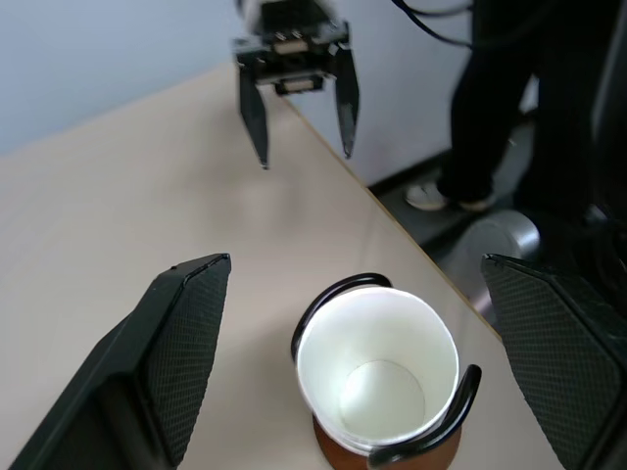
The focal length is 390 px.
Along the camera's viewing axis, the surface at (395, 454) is 16.7 centimetres out.
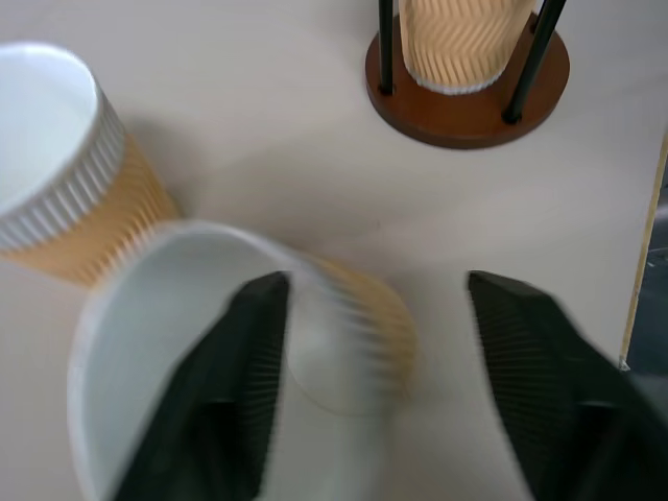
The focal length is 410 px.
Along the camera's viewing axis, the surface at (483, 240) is 19.3 centimetres out.
